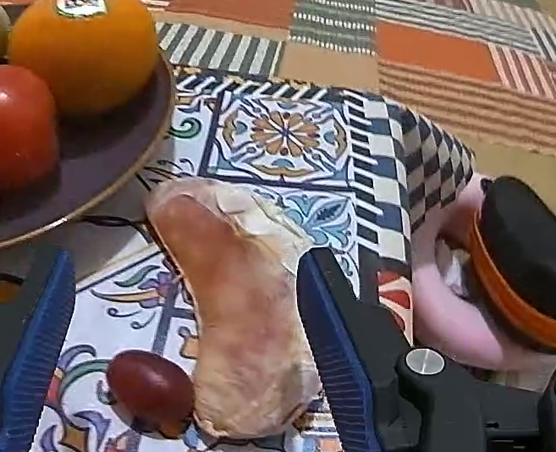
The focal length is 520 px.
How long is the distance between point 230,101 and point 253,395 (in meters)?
0.161

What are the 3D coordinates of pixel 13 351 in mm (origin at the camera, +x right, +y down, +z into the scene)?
(-42, 22, 78)

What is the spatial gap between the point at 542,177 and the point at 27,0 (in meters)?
0.763

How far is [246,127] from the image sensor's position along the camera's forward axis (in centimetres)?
25.0

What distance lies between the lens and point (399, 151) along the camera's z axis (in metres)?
0.250

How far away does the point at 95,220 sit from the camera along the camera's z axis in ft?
0.655

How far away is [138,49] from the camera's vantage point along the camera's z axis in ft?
0.655

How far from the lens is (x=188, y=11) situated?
692 mm

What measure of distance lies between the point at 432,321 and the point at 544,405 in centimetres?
30.4

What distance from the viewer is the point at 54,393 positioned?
15.2 centimetres

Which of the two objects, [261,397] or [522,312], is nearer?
[261,397]

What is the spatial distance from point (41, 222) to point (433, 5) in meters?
0.814

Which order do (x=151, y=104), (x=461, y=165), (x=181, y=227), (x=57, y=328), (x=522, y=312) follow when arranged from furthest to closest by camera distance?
(x=461, y=165) → (x=522, y=312) → (x=151, y=104) → (x=181, y=227) → (x=57, y=328)

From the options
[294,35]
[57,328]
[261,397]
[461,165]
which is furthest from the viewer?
[294,35]

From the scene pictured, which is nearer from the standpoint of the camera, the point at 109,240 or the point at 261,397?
the point at 261,397

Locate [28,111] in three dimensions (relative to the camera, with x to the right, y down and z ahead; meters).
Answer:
(-0.087, -0.039, 0.165)

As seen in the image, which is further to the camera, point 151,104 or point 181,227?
point 151,104

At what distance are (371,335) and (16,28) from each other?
7.33 inches

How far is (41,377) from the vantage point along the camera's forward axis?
8.4 centimetres

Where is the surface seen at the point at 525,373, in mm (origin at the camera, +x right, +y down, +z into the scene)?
(194, 119, 364)

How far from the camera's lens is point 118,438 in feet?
0.477

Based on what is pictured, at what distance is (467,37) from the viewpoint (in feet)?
2.438

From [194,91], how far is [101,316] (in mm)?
138
